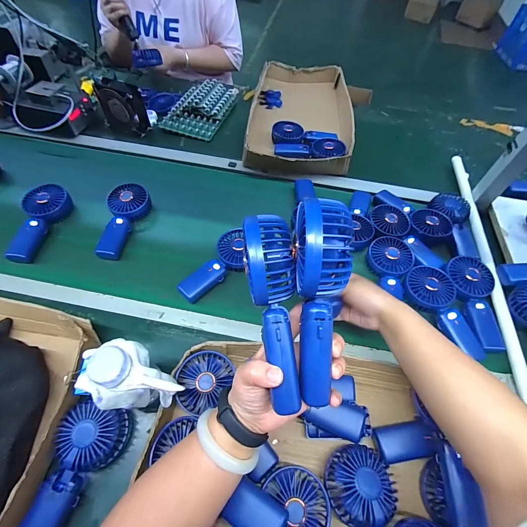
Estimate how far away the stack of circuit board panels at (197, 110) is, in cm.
88.3
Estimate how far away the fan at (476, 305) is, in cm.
54.0
